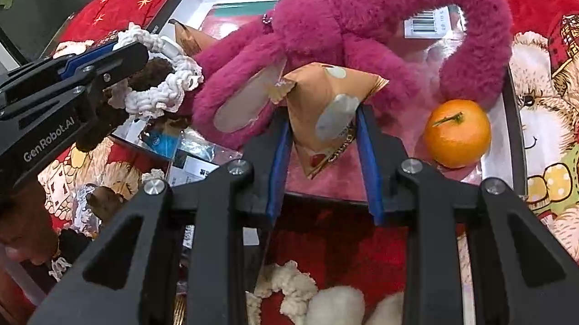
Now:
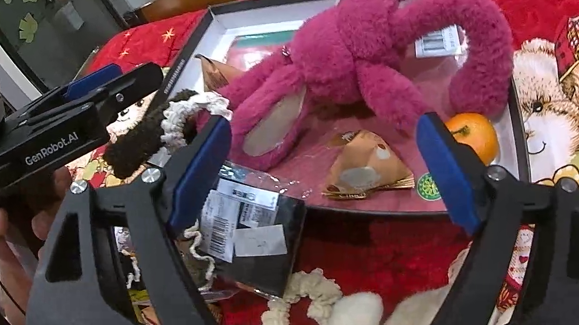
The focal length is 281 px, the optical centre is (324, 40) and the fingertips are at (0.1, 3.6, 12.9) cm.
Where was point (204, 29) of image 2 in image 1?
out of view
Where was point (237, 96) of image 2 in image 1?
[210, 63]
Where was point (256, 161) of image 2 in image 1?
[228, 138]
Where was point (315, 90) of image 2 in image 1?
[296, 63]
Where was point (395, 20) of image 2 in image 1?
out of view
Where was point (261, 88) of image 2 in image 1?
[238, 56]
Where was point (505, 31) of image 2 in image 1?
[506, 16]
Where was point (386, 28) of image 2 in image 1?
[380, 0]
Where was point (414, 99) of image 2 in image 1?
[407, 79]
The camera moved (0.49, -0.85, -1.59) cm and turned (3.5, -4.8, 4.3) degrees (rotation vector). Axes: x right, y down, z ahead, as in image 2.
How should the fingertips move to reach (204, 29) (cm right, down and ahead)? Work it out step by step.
Same point in image 1: out of view, so can't triangulate
Estimated depth ~ 32.7 cm
Right of the camera ~ -15.0 cm
Down from the camera ~ -1.3 cm
From the fingertips = (right, down, depth) - fingertips = (-15.0, -1.3, 32.7) - (0.1, 3.6, 12.9) = (-15.1, -4.9, 19.8) cm
Between the fingers? no
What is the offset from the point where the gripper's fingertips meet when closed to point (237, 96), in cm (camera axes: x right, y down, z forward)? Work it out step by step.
Same point in image 1: (210, 63)
Lens distortion: small
Without the rotation = (210, 63) rotated by (-3.5, 4.8, -4.3) degrees = (238, 87)
Parallax in y = 87 - 96 = -9 px, too small to triangulate
Estimated depth ~ 20.8 cm
Right of the camera ~ -6.8 cm
Down from the camera ~ 4.4 cm
From the fingertips = (right, down, depth) - fingertips = (-6.8, 4.4, 20.8) - (0.1, 3.6, 12.9) = (-6.9, 0.8, 7.9) cm
Between the fingers? no
